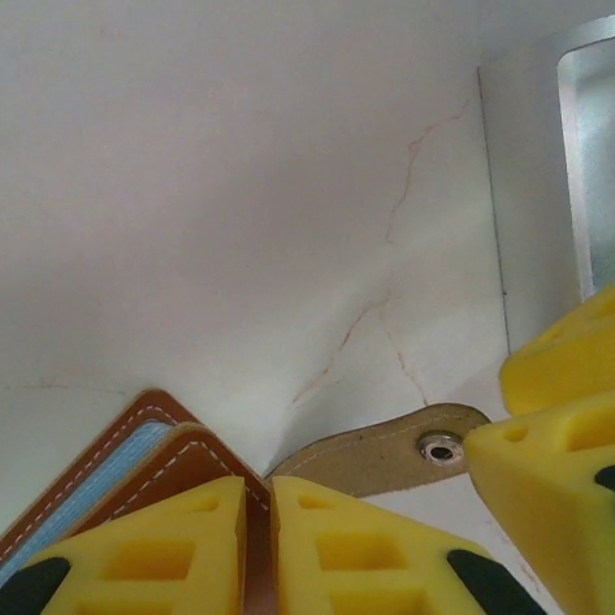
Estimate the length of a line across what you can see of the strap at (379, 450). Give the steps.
Physical size ≈ 1.8 cm
Edges: (372, 426), (392, 492)
Size in pixels = √((392 − 372)² + (492 − 426)²) = 69 px
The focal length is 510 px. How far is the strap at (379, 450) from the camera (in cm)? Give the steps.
Distance from the camera = focal length × physical size / size in pixels = 510 × 1.8 / 69 = 13.3 cm
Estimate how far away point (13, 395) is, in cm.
11.3
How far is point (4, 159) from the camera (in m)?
0.112
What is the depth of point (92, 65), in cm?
11.8
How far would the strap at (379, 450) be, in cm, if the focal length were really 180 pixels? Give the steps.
Distance from the camera = focal length × physical size / size in pixels = 180 × 1.8 / 69 = 4.7 cm
